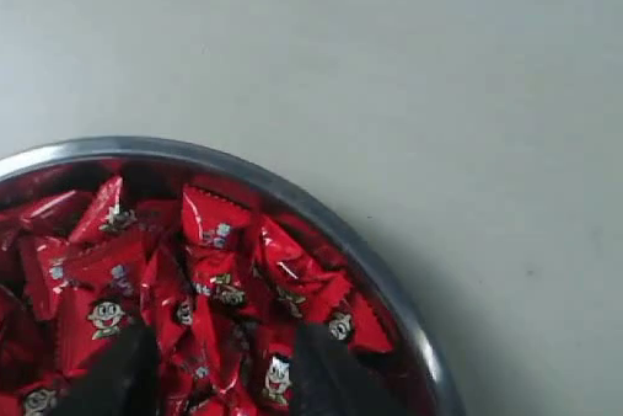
### How much more must the gripper move forward for its fingers to be level with the bowl near <70, 164>?
In the gripper's forward direction, the gap from the tips to the bowl near <70, 164> measures 10.7 cm.

### sideways + vertical offset from gripper axis to the bowl near <70, 164>
To center the bowl near <70, 164> on the tool axis, the gripper moves 5.4 cm to the left and 1.0 cm up.

